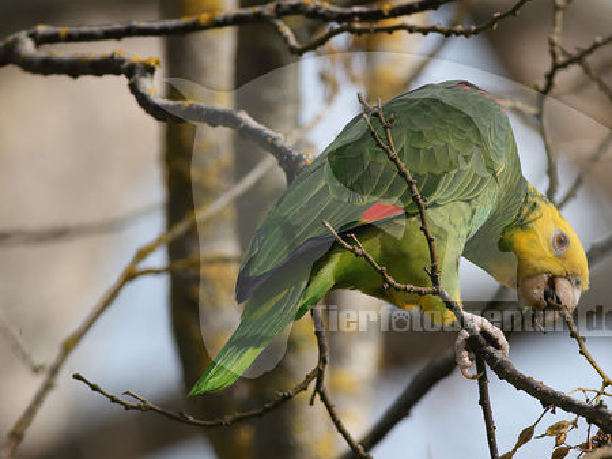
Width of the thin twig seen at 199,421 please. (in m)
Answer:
Around 0.005 m
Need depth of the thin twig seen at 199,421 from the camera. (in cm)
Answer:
Around 68.2 cm
